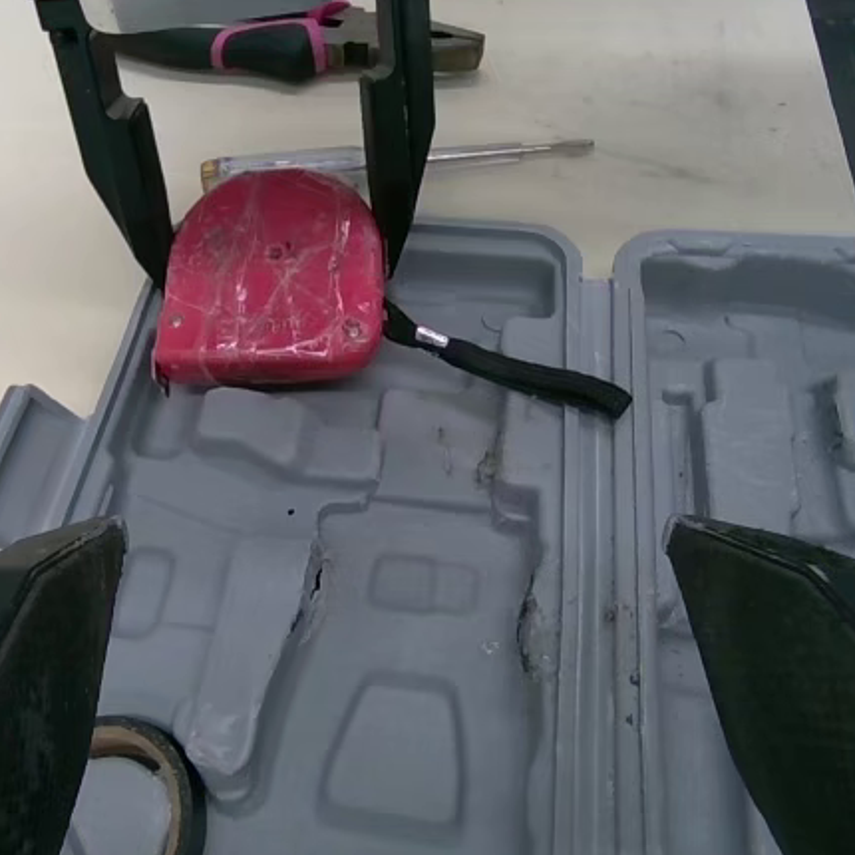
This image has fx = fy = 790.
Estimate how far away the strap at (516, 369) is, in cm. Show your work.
Actual size ≈ 6.4 cm
Endpoints: (387, 322), (626, 410)
Size in the image = √((626 − 387)² + (410 − 322)²) = 255 px
Distance from the camera = focal length × actual size / size in the image = 790 × 6.4 / 255 = 19.8 cm
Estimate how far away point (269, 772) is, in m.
0.165
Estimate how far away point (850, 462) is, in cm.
17.9
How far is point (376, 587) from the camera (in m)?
0.186
